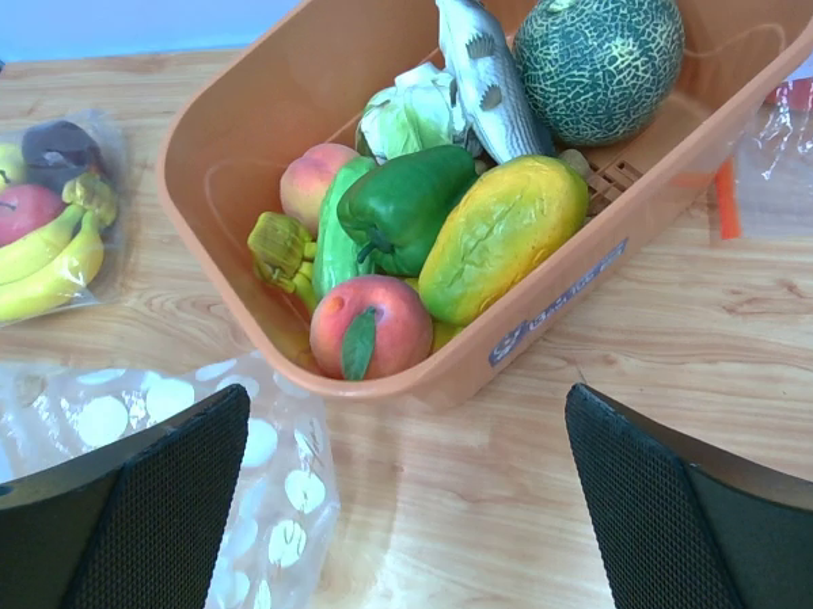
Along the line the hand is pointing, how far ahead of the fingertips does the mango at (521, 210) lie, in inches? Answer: 5.3 in
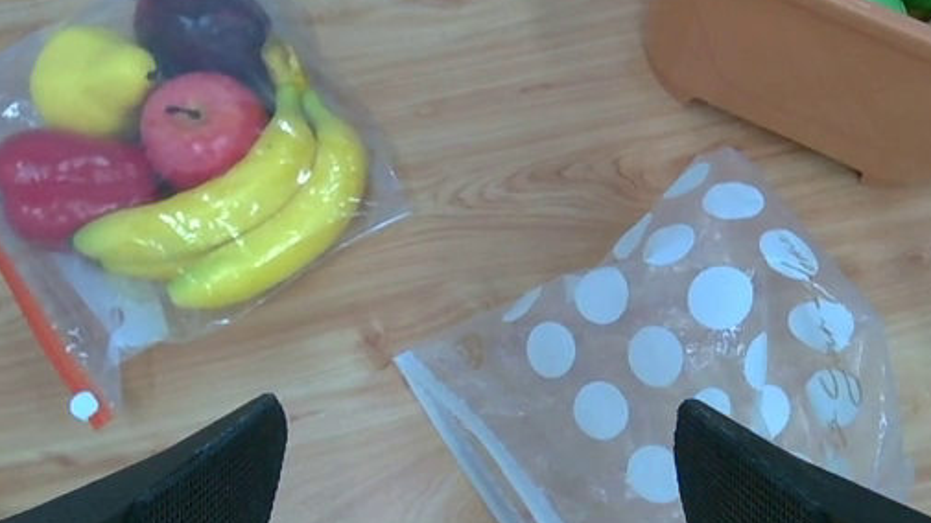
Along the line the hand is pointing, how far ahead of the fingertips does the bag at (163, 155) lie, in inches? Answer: 10.7 in
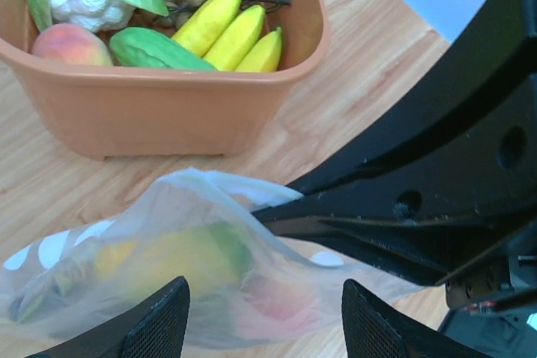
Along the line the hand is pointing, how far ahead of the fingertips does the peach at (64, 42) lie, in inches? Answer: 10.7 in
